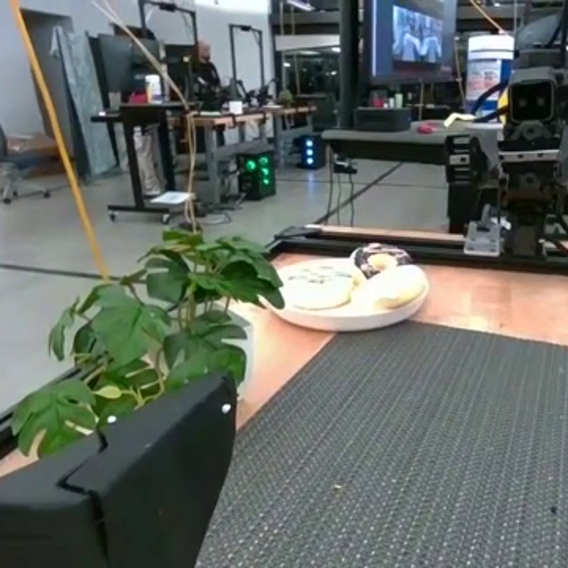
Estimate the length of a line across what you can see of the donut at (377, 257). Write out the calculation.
Actual size ≈ 6.0 cm
Edge pixels: (356, 265), (401, 250)
Apparent size = √((401 - 356)² + (265 - 250)²) = 47 px
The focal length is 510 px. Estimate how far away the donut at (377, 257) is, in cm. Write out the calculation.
Depth = focal length · actual size / apparent size = 510 · 6.0 / 47 = 65.1 cm
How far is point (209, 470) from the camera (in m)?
0.090
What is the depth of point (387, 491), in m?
0.325
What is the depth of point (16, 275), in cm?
316.8
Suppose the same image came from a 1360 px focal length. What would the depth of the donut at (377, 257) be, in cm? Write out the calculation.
Depth = focal length · actual size / apparent size = 1360 · 6.0 / 47 = 173.6 cm
